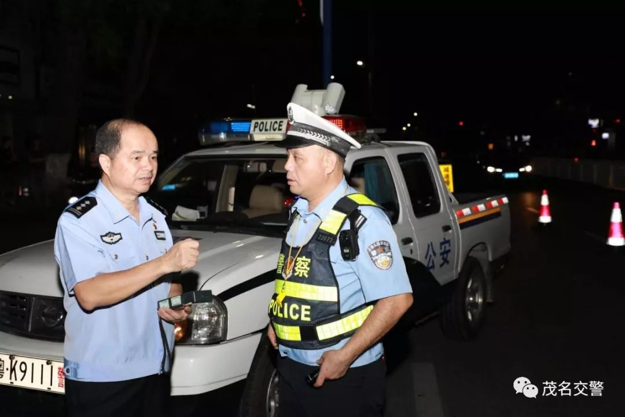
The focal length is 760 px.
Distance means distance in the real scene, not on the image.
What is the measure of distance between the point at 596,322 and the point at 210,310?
193 inches

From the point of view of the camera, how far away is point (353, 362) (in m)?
2.85

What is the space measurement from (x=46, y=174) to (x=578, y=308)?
47.6 ft

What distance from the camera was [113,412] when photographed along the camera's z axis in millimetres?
2807

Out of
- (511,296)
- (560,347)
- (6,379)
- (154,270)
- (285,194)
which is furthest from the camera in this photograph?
(511,296)

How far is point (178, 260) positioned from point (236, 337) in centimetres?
134

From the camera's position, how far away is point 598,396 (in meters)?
5.34

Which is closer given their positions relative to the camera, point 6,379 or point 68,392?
point 68,392

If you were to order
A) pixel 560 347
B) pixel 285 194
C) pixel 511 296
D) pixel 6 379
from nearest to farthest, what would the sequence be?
pixel 6 379
pixel 285 194
pixel 560 347
pixel 511 296

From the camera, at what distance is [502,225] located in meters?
7.43

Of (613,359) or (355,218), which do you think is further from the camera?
(613,359)

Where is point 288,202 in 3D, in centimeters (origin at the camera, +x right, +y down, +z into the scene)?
(-17, -4, 522)

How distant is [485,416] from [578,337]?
89.4 inches

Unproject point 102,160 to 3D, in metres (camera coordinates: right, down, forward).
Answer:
(-0.78, -0.18, 2.83)

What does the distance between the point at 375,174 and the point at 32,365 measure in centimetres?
277

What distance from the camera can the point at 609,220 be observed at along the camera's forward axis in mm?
17047

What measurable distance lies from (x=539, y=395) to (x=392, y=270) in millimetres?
3159

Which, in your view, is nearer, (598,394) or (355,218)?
(355,218)

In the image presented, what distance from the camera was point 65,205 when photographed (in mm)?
19047

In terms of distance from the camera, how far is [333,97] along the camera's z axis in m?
5.16

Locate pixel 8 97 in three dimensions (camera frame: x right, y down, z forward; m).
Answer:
(-8.04, -2.94, 20.03)

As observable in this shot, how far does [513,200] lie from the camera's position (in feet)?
74.8

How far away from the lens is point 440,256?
19.3 feet
